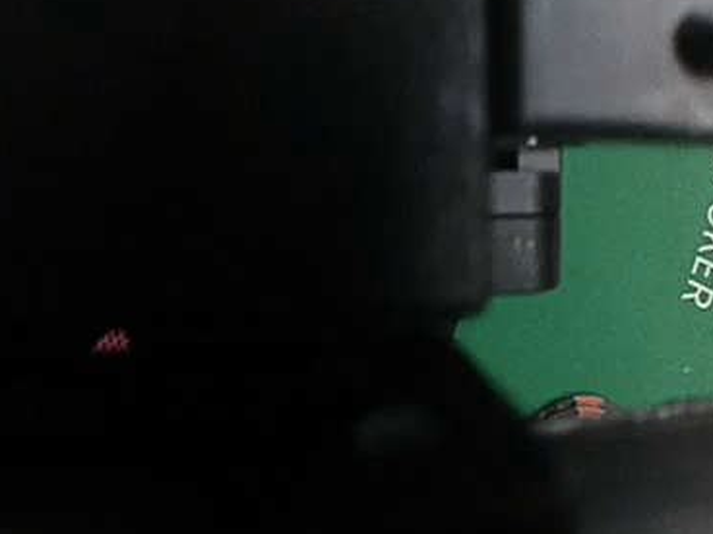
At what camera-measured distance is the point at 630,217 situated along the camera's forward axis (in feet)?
0.668

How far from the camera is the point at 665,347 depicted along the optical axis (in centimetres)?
19.6

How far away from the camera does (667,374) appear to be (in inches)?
7.68

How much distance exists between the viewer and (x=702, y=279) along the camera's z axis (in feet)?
0.646

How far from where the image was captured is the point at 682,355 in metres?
0.195

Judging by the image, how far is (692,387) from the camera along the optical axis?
0.633ft

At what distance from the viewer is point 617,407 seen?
0.646 feet

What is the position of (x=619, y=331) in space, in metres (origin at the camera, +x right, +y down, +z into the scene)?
(0.085, 0.020, 0.199)

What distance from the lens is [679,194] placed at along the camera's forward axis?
202mm

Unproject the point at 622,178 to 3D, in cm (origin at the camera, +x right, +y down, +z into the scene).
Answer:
(8.9, -3.1, 20.6)

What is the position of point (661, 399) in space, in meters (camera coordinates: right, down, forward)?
(0.100, 0.043, 0.194)

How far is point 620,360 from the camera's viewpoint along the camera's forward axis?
0.650ft
